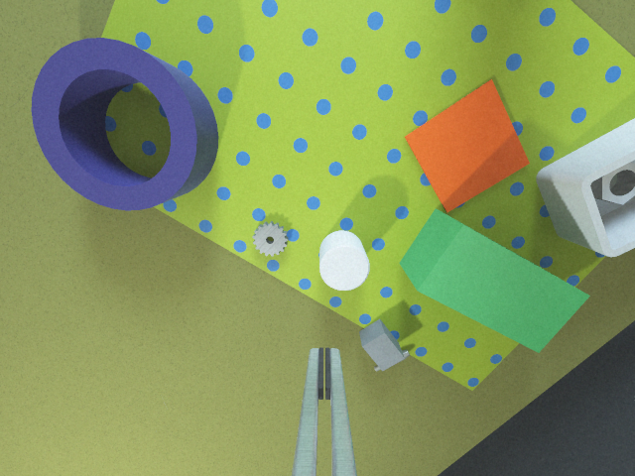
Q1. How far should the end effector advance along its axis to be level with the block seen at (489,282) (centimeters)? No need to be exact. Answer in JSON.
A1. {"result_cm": 8}

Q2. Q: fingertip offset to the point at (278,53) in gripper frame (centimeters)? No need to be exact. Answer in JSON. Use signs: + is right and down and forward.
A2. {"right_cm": -4, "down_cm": -17, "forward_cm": 14}

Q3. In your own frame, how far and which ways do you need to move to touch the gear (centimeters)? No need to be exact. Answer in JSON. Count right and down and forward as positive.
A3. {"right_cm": -5, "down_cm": -1, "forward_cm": 13}

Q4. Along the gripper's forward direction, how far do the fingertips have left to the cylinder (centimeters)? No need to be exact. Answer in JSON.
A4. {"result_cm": 9}

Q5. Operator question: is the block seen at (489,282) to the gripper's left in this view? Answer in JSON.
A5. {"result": false}

